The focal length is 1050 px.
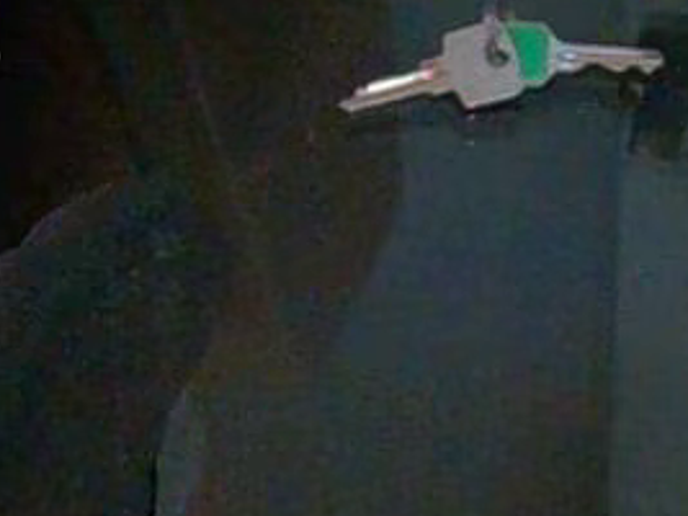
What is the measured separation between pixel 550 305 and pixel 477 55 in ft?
0.26

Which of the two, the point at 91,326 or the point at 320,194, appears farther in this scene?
the point at 320,194

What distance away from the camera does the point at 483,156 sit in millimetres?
298

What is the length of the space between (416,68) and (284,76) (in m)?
0.04

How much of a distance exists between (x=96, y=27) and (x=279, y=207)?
0.296ft

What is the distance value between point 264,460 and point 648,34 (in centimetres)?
16.9

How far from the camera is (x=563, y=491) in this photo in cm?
25.5

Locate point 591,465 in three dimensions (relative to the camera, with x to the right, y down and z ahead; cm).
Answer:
(6.1, 5.0, 25.7)

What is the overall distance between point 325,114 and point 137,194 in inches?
8.71

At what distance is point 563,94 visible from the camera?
0.998 ft

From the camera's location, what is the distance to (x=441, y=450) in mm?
262

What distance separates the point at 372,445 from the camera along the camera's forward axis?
0.27m

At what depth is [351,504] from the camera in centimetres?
25.8

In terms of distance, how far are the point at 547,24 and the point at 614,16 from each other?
0.070 ft

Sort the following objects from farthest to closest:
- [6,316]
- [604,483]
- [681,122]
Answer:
[681,122]
[604,483]
[6,316]

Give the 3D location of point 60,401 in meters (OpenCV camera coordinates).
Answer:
(-0.019, 0.009, 0.074)

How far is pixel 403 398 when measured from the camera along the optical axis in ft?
0.88

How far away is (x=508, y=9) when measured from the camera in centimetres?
32.0

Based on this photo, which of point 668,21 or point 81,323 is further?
point 668,21

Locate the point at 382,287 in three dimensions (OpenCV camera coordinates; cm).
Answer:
(1.1, 0.8, 28.4)

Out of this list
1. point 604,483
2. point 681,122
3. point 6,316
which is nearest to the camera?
point 6,316

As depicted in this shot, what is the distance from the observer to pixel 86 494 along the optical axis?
0.255ft

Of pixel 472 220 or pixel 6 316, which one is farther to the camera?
pixel 472 220
